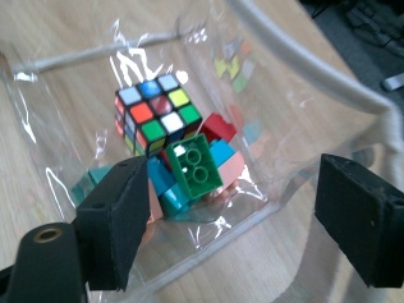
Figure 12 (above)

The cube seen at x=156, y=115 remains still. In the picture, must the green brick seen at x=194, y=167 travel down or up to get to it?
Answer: up
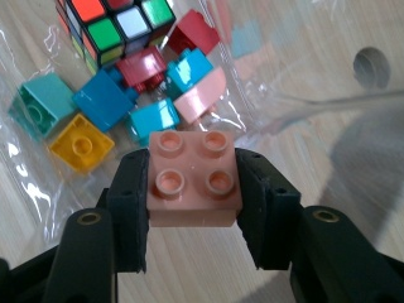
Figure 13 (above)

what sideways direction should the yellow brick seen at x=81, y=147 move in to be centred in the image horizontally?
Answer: right
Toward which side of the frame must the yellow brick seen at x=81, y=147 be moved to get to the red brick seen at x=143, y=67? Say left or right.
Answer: right
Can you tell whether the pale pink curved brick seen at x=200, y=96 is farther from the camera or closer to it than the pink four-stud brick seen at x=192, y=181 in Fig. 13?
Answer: farther
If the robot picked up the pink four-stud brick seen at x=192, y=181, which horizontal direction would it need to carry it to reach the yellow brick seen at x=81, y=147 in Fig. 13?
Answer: left
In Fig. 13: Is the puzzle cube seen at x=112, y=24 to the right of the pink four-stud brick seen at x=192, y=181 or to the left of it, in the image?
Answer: left
